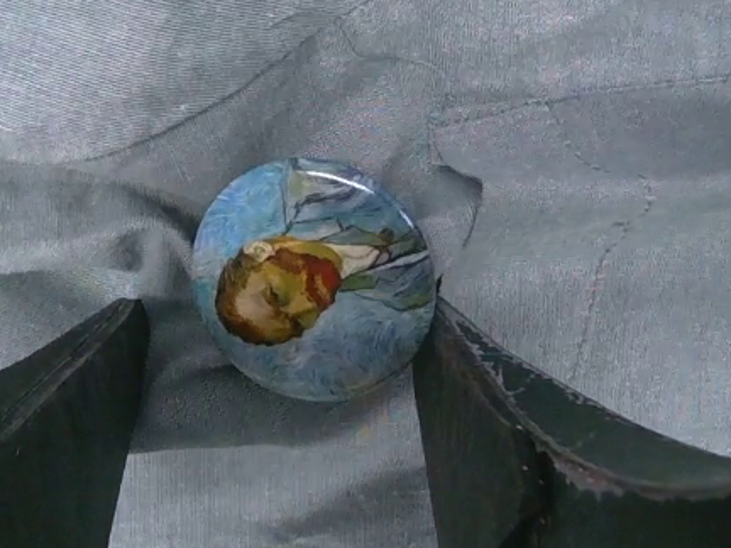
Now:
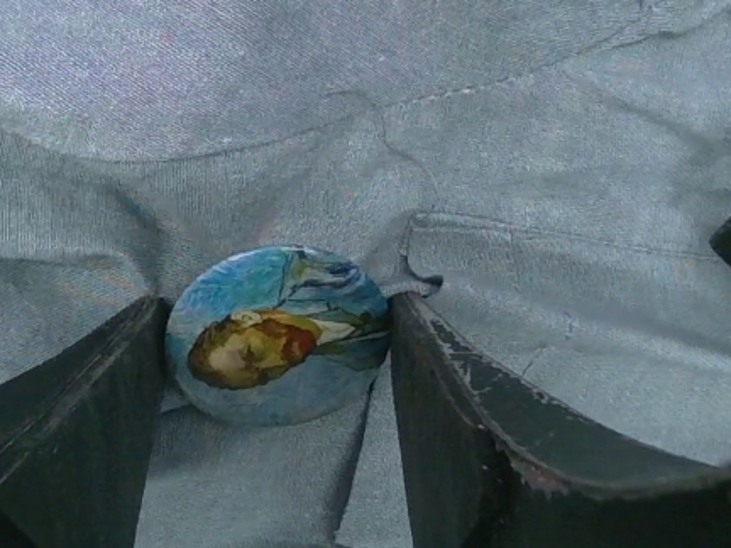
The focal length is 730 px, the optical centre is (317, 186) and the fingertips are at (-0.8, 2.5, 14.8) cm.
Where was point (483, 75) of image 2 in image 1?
out of view
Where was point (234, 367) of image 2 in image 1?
[262, 315]
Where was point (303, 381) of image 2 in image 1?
[342, 329]
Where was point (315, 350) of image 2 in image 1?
[342, 286]
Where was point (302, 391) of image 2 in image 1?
[344, 344]
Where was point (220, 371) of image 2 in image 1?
[250, 321]
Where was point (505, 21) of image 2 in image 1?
out of view
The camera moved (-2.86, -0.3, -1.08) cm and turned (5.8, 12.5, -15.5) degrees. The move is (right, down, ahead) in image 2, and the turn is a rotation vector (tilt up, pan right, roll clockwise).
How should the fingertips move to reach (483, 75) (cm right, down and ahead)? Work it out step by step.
Match in image 1: out of view, so can't triangulate
Depth by eye ≈ 13.7 cm
Right of the camera = (x - centre x) × depth / focal length = (483 - 317) × 13.7 / 730 = 3.1 cm
Down from the camera = (y - centre y) × depth / focal length = (75 - 186) × 13.7 / 730 = -2.1 cm
From the fingertips = (right, down, depth) - fingertips = (3.1, -2.1, 13.7) - (-0.8, 2.5, 14.8) = (3.9, -4.6, -1.1) cm
Between the fingers? no
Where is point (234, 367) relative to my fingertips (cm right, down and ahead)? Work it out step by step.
Match in image 1: (262, 315)
Lens distortion: small
With the camera's turn undone = (262, 315) rotated by (-5.8, -12.5, 15.5) degrees = (49, 357)
Parallax in x = 49 - 234 = -185 px
Pixels from centre = 49 - 317 = -268 px
Depth = (focal length × move right - pixels from centre × move ahead) / parallax = (730 × (-2.86) - (-268) × (-1.08)) / (-185) = (-2087.8 - 289.44) / (-185) = -2377.24 / (-185) = 12.8 cm
Right of the camera = (x - centre x) × depth / focal length = (234 - 317) × 12.8 / 730 = -1.5 cm
Down from the camera = (y - centre y) × depth / focal length = (367 - 186) × 12.8 / 730 = 3.2 cm
From the fingertips = (right, down, depth) - fingertips = (-1.5, 3.2, 12.8) - (-0.8, 2.5, 14.8) = (-0.7, 0.7, -2.0) cm
Between the fingers? yes
